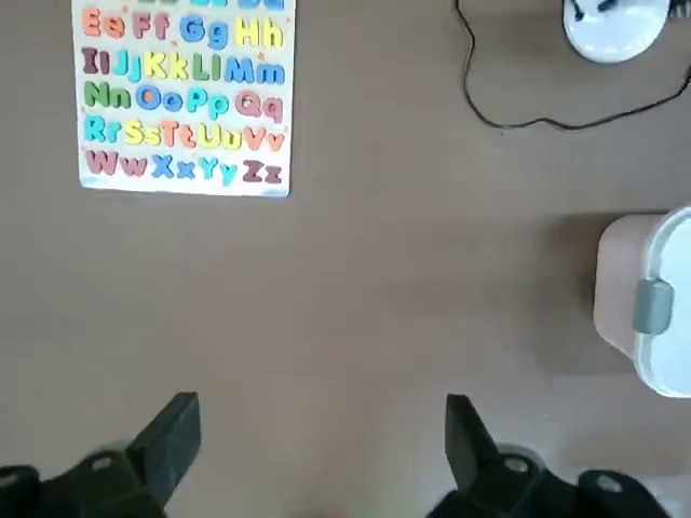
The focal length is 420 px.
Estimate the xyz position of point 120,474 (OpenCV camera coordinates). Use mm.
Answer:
(-51, 47, 92)

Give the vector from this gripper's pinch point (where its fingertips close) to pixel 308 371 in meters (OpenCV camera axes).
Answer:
(-0.053, 0.117, 0.502)

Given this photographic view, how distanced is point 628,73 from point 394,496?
29.21 inches

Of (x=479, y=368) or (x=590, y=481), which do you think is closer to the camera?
(x=590, y=481)

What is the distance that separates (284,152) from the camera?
1.961 feet

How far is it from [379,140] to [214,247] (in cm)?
28.8

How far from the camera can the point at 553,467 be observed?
694 mm

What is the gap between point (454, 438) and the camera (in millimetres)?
129

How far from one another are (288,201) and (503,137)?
0.323m

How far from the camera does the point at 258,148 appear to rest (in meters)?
0.596

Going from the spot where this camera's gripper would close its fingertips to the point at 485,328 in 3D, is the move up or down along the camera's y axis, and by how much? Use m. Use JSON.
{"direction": "down", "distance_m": 0.048}

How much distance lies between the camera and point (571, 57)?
581mm

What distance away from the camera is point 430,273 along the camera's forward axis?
0.633 m

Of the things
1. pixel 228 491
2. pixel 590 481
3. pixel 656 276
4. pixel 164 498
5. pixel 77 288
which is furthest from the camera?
pixel 228 491

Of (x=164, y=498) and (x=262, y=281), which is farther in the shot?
(x=262, y=281)

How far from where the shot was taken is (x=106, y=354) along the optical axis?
0.650 metres

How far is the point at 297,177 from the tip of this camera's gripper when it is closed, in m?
0.487

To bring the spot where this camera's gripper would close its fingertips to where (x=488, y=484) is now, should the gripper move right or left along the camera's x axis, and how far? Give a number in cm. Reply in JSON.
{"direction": "right", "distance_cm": 3.9}

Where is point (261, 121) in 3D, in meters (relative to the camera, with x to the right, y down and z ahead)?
(-0.121, -0.203, 0.589)

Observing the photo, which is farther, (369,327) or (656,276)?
(369,327)

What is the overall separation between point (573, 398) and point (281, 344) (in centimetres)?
47.8

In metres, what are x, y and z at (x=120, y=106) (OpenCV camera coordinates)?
(-0.320, -0.224, 0.585)

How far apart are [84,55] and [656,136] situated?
0.818 metres

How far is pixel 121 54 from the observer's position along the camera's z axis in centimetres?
57.3

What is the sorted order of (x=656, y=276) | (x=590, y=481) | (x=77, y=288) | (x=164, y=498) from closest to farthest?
1. (x=590, y=481)
2. (x=164, y=498)
3. (x=656, y=276)
4. (x=77, y=288)

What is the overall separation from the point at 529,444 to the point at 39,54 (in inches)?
36.94

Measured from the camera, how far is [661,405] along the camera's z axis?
0.676 metres
